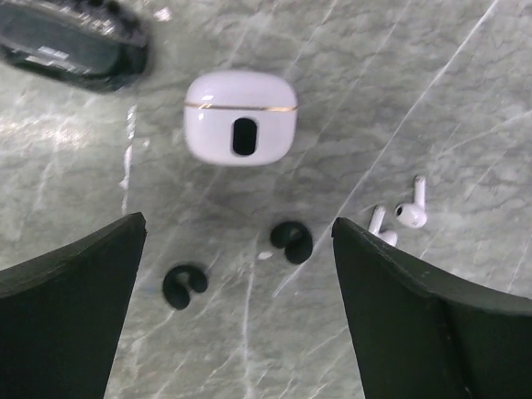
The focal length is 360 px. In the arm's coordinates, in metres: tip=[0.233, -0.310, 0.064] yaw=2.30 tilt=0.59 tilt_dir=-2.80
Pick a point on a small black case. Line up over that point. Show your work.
Small black case: pixel (49, 27)
Going straight down, the gripper lands at: (218, 182)
Error right in the picture ≈ -0.067 m
Error up in the picture ≈ 0.076 m
Picture right, in the arm's axes = (cos(yaw), sin(yaw)) = (cos(2.30), sin(2.30)) = (-0.666, 0.746)
Picture up, in the arm's axes = (-sin(yaw), cos(yaw)) = (-0.746, -0.666)
Move = error right × picture right + error up × picture up = -0.067 × (-0.666, 0.746) + 0.076 × (-0.746, -0.666) = (-0.012, -0.101) m
Goal = tip + move = (0.233, -0.310) + (-0.012, -0.101) = (0.221, -0.411) m
Distance to move = √((-0.012)² + (-0.101)²) = 0.102 m
Lined up already (within 0.02 m)? 0.102 ≥ 0.02, so no
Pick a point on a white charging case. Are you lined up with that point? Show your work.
White charging case: pixel (239, 112)
Going straight down, the gripper lands at: (218, 182)
Error right in the picture ≈ 0.008 m
Error up in the picture ≈ 0.042 m
Picture right, in the arm's axes = (cos(yaw), sin(yaw)) = (cos(2.30), sin(2.30)) = (-0.666, 0.746)
Picture up, in the arm's axes = (-sin(yaw), cos(yaw)) = (-0.746, -0.666)
Move = error right × picture right + error up × picture up = 0.008 × (-0.666, 0.746) + 0.042 × (-0.746, -0.666) = (-0.037, -0.022) m
Goal = tip + move = (0.233, -0.310) + (-0.037, -0.022) = (0.196, -0.332) m
Distance to move = √((-0.037)² + (-0.022)²) = 0.043 m
Lined up (within 0.02 m)? 0.043 ≥ 0.02, so no
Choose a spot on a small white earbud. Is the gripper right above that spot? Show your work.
Small white earbud: pixel (411, 215)
Going straight down, the gripper lands at: (218, 182)
Error right in the picture ≈ 0.115 m
Error up in the picture ≈ -0.025 m
Picture right, in the arm's axes = (cos(yaw), sin(yaw)) = (cos(2.30), sin(2.30)) = (-0.666, 0.746)
Picture up, in the arm's axes = (-sin(yaw), cos(yaw)) = (-0.746, -0.666)
Move = error right × picture right + error up × picture up = 0.115 × (-0.666, 0.746) + (-0.025) × (-0.746, -0.666) = (-0.058, 0.102) m
Goal = tip + move = (0.233, -0.310) + (-0.058, 0.102) = (0.175, -0.208) m
Distance to move = √((-0.058)² + 0.102²) = 0.117 m
Lined up (within 0.02 m)? 0.117 ≥ 0.02, so no
